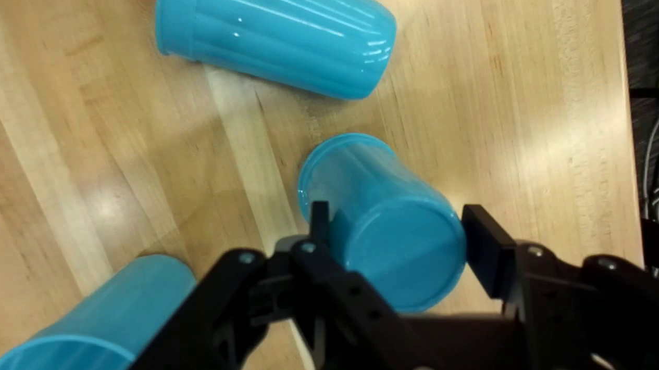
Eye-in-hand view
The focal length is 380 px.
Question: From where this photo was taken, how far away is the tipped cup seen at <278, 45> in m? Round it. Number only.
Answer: 0.20

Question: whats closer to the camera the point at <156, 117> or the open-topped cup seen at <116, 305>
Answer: open-topped cup seen at <116, 305>

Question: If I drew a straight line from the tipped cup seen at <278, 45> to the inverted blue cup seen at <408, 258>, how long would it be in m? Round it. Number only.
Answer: 0.13

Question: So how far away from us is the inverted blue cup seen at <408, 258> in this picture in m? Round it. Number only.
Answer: 0.15

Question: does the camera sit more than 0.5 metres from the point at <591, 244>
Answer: No.

